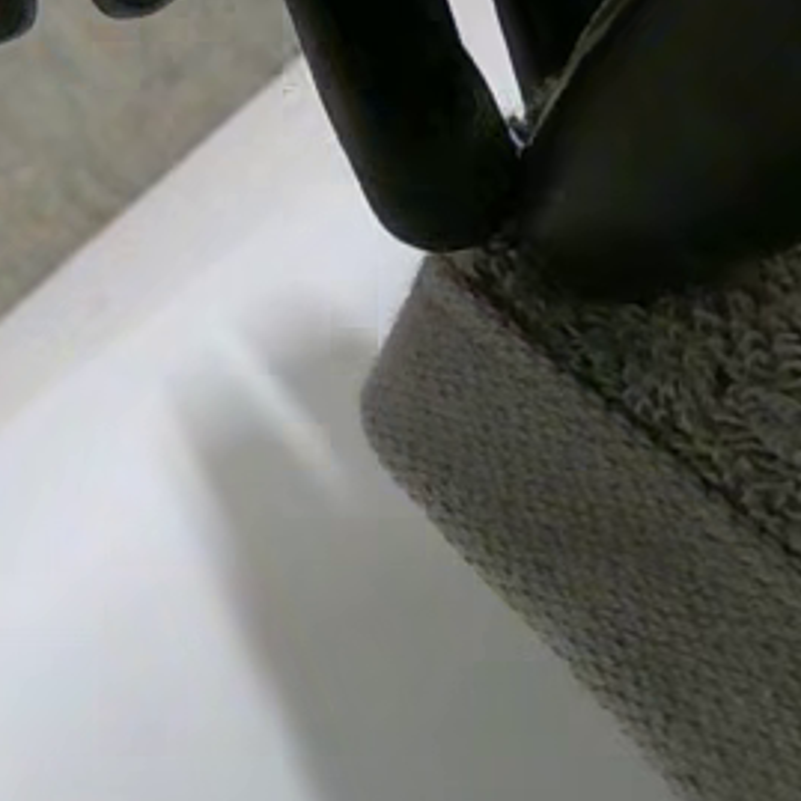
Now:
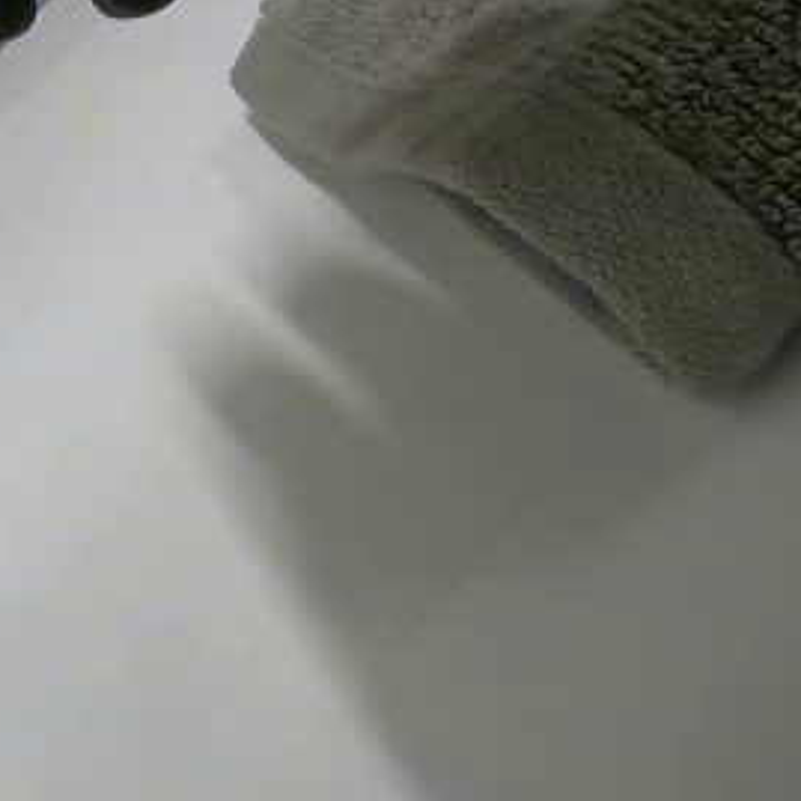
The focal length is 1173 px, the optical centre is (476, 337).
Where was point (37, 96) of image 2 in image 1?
[247, 230]
